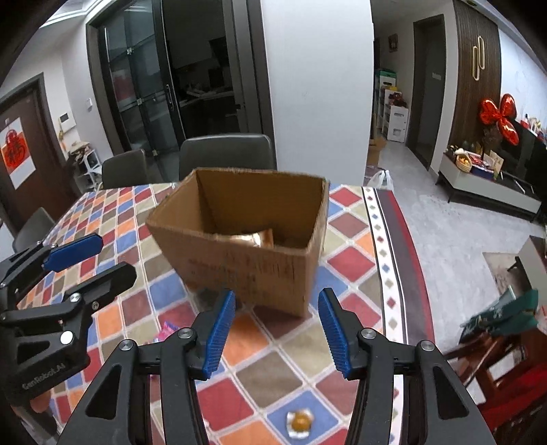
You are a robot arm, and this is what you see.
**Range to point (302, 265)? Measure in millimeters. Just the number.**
202

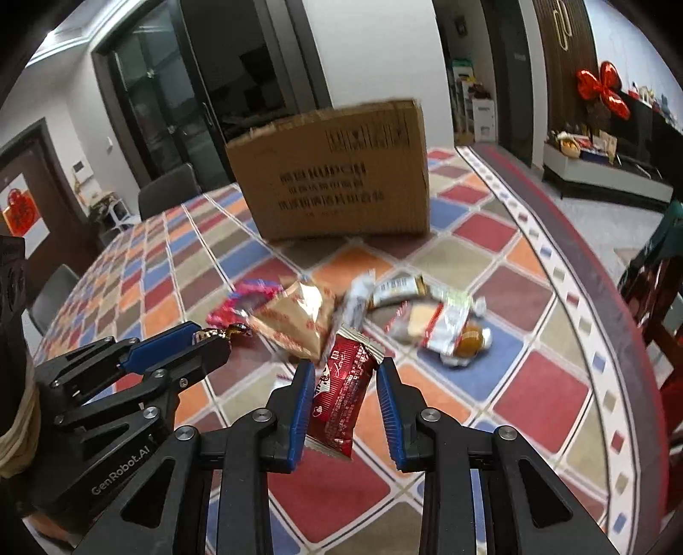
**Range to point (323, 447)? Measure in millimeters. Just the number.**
100

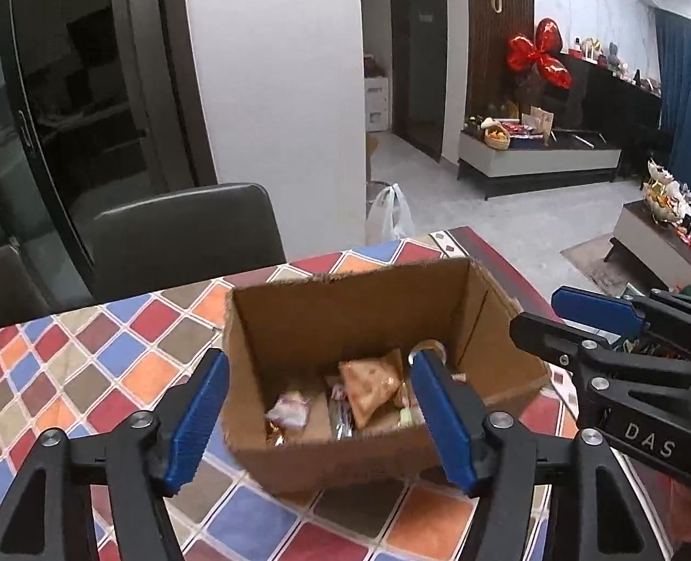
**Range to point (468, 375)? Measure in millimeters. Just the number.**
341

